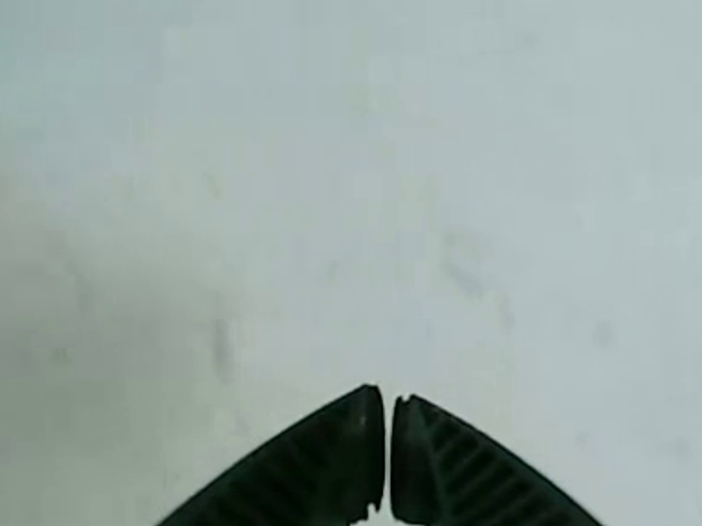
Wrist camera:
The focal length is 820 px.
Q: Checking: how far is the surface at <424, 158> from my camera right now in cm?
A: 24.5
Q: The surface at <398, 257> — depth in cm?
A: 23.6
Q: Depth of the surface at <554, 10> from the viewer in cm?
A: 25.8
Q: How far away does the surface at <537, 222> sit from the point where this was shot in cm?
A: 23.7
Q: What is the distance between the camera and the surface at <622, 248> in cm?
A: 23.3
